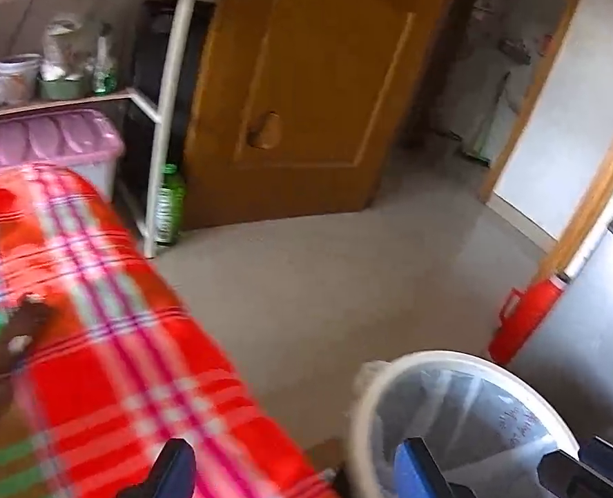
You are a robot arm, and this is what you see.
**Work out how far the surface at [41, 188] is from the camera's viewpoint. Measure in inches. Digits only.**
13.0

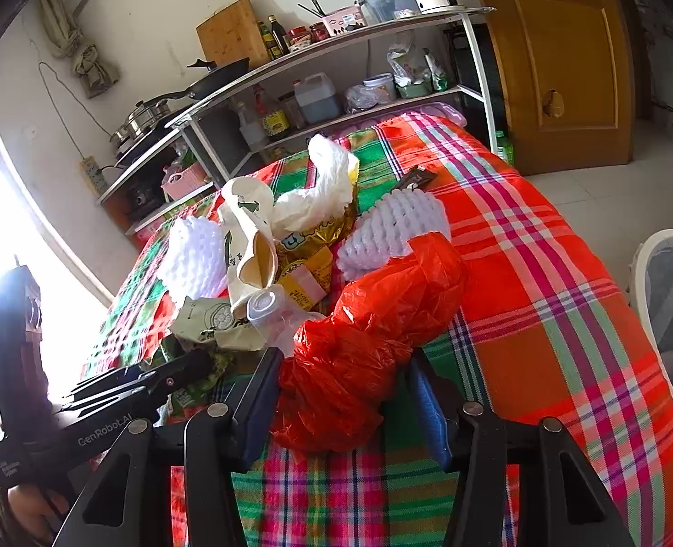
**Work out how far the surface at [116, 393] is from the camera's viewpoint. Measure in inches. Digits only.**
4.2

